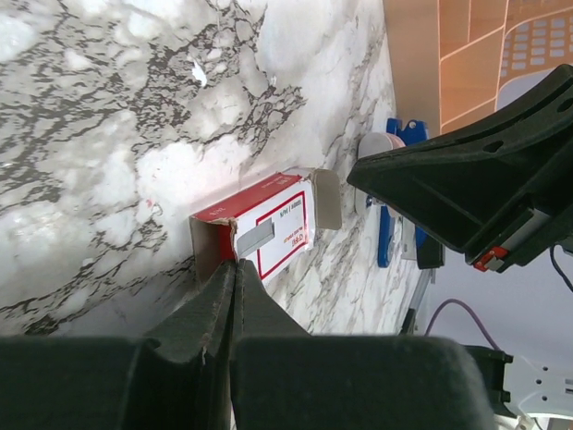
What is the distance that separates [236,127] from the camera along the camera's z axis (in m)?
0.162

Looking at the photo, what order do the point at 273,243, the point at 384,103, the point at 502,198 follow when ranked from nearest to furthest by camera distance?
the point at 273,243 < the point at 502,198 < the point at 384,103

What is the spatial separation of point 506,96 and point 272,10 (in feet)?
2.053

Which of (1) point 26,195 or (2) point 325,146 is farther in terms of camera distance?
(2) point 325,146

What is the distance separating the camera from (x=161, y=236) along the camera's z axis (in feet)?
0.426

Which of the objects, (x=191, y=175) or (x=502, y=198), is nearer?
(x=191, y=175)

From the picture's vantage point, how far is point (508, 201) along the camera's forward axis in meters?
0.214

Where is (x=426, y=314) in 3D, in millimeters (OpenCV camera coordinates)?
(293, 211, 865)

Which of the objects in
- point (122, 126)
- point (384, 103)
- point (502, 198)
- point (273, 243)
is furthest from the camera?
point (384, 103)

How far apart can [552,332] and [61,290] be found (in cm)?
92.5

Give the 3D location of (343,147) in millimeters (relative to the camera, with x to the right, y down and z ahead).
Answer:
(39, -47, 286)

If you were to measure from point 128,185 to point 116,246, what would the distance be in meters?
0.018

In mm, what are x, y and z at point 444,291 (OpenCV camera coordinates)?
(335, 164, 879)

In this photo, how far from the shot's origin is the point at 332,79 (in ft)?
0.826

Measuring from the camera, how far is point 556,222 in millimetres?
202

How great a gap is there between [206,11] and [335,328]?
0.823 feet

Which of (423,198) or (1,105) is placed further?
(423,198)

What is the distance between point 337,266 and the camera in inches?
11.98

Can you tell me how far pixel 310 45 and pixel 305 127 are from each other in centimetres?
4.3

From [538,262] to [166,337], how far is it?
2.789 ft

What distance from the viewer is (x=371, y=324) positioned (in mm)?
432

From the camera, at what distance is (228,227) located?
0.142 m

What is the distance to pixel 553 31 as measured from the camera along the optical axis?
566 mm
